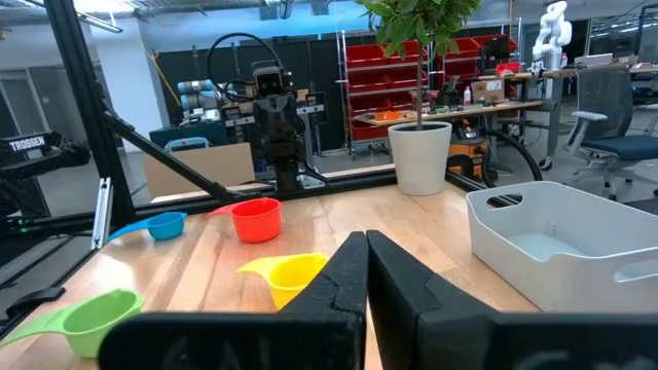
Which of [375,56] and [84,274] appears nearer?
[84,274]

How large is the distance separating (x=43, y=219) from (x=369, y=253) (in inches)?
38.33

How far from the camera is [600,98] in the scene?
8.132ft

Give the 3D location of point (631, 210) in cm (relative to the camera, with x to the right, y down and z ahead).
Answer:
(32.8, 2.5, 35.7)

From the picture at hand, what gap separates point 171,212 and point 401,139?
480 mm

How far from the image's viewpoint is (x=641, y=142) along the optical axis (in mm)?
2378

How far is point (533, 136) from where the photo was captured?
3.631 meters

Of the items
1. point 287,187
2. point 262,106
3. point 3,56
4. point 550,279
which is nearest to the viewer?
point 550,279

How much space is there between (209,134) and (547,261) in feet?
7.912

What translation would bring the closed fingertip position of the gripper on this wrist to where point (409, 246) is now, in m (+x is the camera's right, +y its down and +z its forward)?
(0.108, 0.070, 0.386)

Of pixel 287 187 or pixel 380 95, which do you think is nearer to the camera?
pixel 287 187

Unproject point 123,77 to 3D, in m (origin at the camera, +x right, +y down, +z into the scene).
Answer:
(-2.713, -1.442, 4.335)

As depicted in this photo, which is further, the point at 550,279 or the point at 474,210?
the point at 474,210

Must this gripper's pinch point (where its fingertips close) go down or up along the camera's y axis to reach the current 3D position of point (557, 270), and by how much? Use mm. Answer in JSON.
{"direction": "down", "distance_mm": 59}

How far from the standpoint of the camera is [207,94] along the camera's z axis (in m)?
2.495

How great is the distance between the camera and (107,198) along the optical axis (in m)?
0.641

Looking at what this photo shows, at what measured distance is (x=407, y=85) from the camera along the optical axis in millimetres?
4156

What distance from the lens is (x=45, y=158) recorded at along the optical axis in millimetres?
912

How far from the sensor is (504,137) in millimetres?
3120

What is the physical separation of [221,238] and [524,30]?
5175 mm

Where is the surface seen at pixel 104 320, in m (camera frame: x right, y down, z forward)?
(-0.259, 0.153, 0.377)

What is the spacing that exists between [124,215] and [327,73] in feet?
12.573

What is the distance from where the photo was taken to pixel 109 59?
4.279m

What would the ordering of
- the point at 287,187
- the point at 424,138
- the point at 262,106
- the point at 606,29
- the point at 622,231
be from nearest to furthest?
the point at 622,231 → the point at 262,106 → the point at 424,138 → the point at 287,187 → the point at 606,29

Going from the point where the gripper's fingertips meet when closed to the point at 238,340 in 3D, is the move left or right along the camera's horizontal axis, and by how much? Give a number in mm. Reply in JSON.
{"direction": "left", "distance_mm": 20}

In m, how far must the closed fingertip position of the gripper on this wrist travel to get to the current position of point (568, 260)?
0.282

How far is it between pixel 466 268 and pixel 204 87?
2521mm
